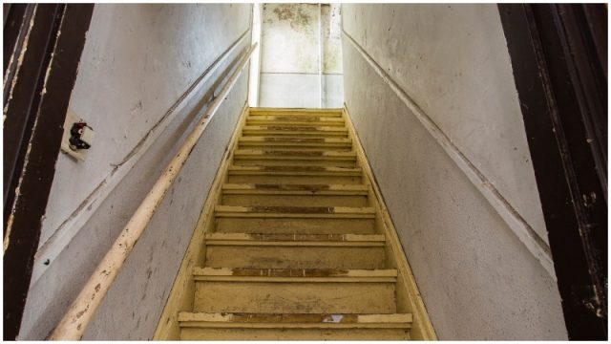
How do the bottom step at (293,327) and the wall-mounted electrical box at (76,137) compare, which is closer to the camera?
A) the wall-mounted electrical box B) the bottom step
A) the wall-mounted electrical box
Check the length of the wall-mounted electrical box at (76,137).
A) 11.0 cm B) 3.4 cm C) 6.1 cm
A) 11.0 cm
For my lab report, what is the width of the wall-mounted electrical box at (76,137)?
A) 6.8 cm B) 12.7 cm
A) 6.8 cm
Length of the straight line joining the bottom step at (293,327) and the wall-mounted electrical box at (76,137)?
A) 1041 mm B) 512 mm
A) 1041 mm
